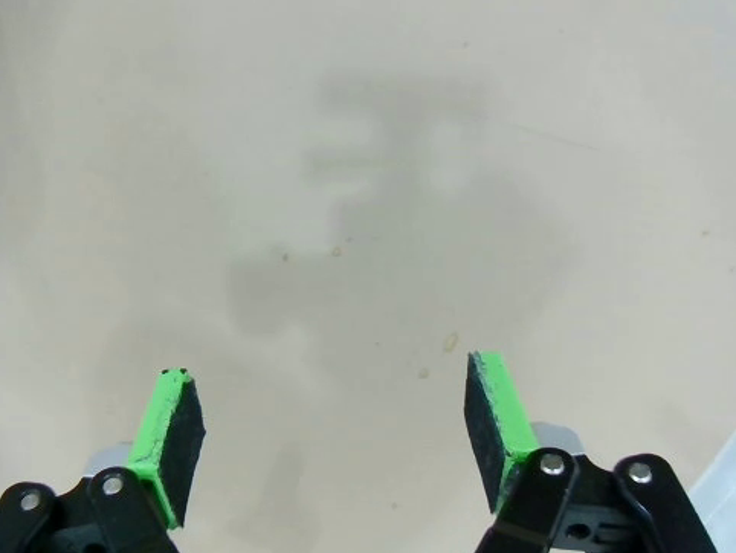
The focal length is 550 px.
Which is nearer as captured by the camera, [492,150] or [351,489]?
[492,150]

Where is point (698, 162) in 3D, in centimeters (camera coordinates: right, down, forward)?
(19.4, -6.4, 27.8)

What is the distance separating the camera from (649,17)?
0.839ft

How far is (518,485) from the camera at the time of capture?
0.09 meters

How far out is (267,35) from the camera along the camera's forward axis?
252mm

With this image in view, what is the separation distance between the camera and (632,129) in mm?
271

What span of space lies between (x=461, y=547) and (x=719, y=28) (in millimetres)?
364

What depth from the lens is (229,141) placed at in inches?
10.41

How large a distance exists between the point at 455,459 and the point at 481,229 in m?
0.14

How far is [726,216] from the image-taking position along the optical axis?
11.30 inches

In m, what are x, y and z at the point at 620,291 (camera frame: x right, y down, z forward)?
(0.145, 0.009, 0.295)

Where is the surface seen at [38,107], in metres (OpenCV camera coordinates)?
(-0.178, -0.091, 0.253)

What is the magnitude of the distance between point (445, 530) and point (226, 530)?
14.1 cm

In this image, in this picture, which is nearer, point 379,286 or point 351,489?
point 379,286

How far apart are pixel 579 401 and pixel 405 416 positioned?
0.11 m

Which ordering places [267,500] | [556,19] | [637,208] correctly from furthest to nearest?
[267,500] > [637,208] > [556,19]

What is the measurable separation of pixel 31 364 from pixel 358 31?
0.27 meters

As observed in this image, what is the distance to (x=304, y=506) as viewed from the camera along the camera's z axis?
321 millimetres

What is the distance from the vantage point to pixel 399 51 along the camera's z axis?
0.843 ft

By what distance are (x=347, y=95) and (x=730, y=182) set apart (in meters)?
0.23

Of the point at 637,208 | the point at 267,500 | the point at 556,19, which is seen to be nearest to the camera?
the point at 556,19

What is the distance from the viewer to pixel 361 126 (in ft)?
0.87
